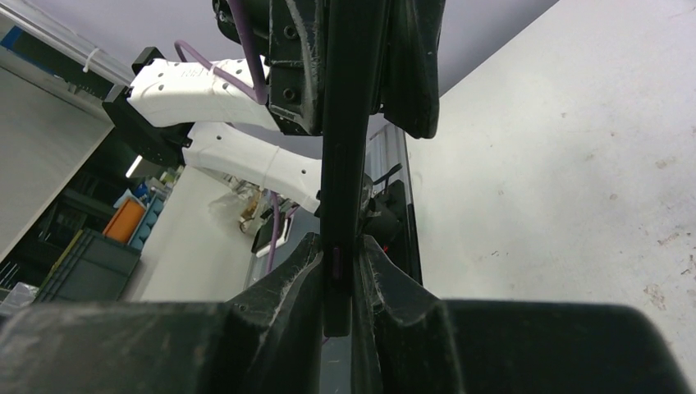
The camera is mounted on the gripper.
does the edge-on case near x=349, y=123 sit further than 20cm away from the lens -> No
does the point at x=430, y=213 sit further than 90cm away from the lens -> No
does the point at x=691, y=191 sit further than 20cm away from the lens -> Yes
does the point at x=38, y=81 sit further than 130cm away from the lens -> Yes
